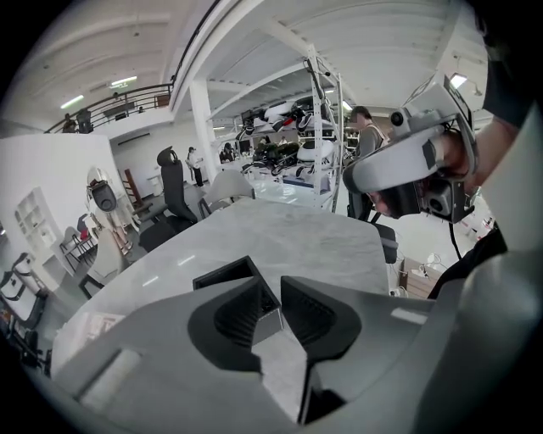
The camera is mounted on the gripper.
Say the depth of the holder at x=223, y=272. Report lengths in centimeters. Round it. Spell it out. Answer: Seventeen centimetres
Camera-to-pixel x=268, y=168 range (centimeters)? Round it. Spell it out. Answer: One hundred thirty centimetres
Who is nearer to the camera, pixel x=318, y=101 or pixel x=181, y=216? Answer: Pixel x=318, y=101
